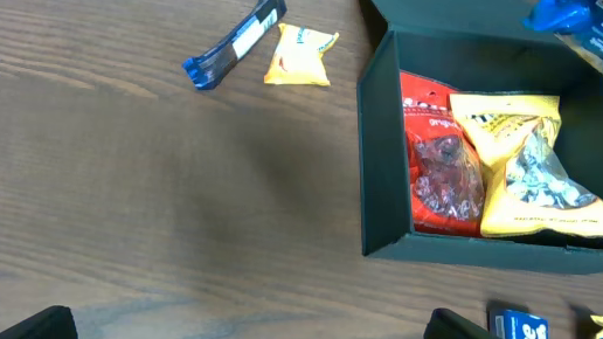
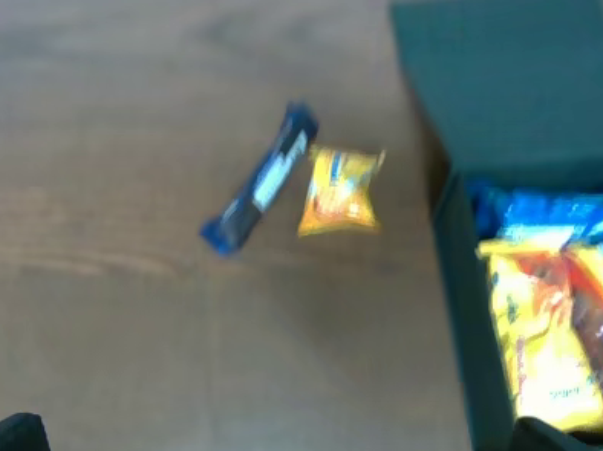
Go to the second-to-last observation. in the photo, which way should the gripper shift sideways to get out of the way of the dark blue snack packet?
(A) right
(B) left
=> (A) right
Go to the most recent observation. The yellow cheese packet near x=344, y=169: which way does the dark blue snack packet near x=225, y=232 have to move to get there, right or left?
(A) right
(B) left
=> (A) right
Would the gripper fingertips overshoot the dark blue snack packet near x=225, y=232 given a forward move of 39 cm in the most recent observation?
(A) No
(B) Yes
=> (B) Yes
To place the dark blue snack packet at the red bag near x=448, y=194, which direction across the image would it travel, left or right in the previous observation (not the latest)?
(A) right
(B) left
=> (A) right
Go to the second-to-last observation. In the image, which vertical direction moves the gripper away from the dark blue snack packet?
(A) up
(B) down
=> (B) down
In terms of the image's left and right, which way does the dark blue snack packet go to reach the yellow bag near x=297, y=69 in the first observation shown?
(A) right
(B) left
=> (A) right
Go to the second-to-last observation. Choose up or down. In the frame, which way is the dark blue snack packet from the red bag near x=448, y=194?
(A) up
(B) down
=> (A) up
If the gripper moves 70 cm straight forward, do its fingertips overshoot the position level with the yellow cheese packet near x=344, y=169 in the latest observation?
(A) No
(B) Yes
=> (B) Yes
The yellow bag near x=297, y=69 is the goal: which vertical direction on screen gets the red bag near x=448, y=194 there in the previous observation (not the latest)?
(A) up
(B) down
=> (A) up
